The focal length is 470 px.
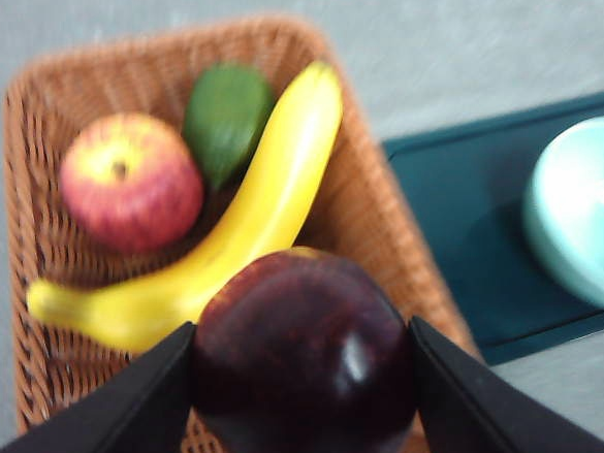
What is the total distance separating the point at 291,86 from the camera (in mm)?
284

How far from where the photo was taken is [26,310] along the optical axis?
219mm

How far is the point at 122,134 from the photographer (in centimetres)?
25.3

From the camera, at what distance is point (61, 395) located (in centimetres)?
21.4

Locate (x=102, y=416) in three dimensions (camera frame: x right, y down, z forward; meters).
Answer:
(-0.033, 0.032, 0.079)

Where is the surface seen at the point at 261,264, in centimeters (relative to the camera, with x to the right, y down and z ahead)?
(-1.0, 0.9, 11.3)

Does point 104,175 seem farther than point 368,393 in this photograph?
Yes

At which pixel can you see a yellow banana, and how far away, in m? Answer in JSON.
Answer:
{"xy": [247, 231], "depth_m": 0.254}

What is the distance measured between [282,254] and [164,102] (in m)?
0.23

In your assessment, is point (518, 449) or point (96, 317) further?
point (96, 317)

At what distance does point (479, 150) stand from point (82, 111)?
0.898ft

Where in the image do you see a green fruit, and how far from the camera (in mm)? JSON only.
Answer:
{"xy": [227, 117], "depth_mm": 272}

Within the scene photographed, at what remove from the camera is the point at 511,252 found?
311 mm

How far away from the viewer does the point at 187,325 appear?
11.9cm

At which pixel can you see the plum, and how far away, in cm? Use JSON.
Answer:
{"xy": [303, 359], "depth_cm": 9.4}

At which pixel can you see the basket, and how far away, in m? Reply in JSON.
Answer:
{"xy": [39, 271], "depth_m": 0.232}

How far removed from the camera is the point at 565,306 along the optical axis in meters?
0.30

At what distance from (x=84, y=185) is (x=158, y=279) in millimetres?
62

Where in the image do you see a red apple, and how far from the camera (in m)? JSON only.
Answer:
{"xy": [130, 182], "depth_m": 0.241}

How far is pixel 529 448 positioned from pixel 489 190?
0.29m

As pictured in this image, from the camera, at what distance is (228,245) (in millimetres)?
254

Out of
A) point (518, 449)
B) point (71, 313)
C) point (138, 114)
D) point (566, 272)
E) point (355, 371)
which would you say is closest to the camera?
point (518, 449)
